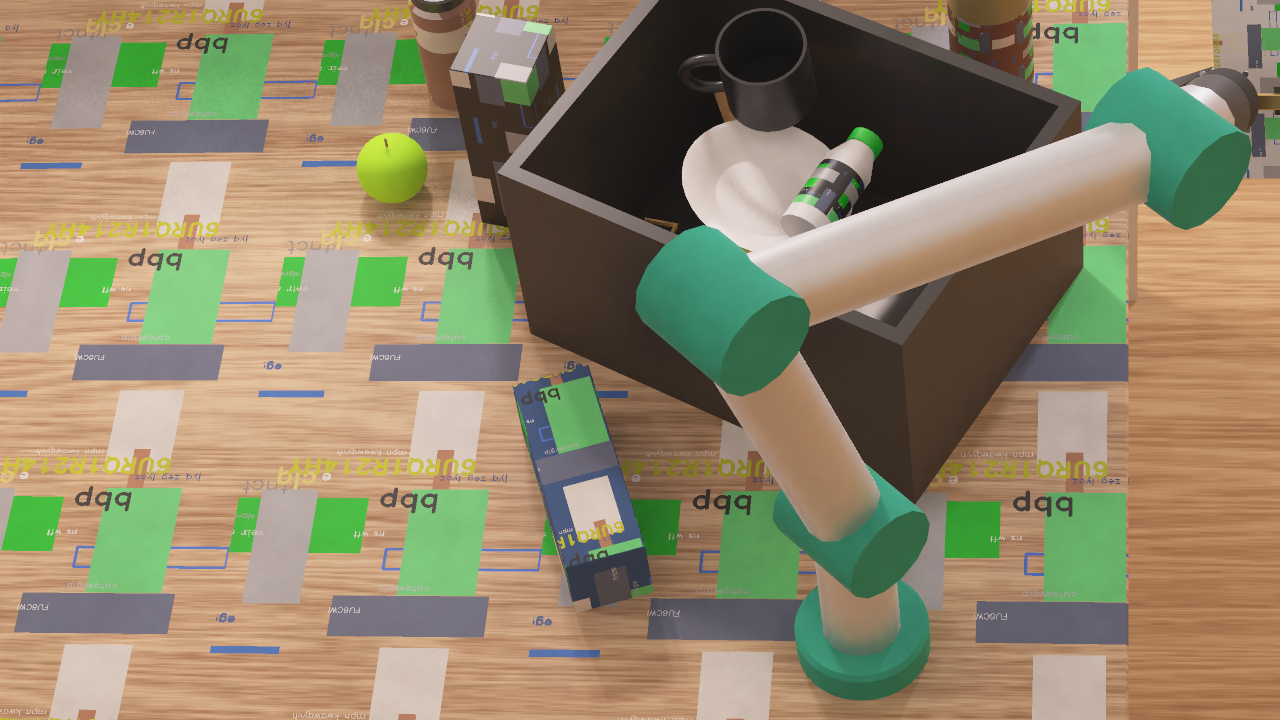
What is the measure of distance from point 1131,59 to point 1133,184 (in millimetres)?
1204

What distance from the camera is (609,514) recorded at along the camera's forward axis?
9.866ft

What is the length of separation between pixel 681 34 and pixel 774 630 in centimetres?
57.3

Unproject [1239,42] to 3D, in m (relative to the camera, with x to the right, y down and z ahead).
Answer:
(0.476, -0.252, 2.839)

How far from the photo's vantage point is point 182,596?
3.086 metres

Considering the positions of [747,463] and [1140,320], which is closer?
[747,463]

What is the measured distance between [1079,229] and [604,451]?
473 mm

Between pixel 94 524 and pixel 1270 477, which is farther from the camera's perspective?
pixel 1270 477

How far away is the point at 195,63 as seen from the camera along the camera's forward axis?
348.3cm

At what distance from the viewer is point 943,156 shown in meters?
3.181

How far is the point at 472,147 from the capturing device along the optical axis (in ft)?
10.596

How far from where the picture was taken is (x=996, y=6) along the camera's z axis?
10.425ft

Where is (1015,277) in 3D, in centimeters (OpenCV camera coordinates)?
(32.1, -7.1, 306.2)

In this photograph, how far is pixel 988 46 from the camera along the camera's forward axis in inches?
126.68

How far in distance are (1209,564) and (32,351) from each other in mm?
1328

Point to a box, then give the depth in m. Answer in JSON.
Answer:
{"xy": [502, 96], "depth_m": 3.158}

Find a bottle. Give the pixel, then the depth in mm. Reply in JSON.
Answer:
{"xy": [834, 184], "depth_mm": 3063}

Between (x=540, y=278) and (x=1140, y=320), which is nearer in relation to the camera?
(x=540, y=278)

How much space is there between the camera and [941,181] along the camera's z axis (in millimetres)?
3210
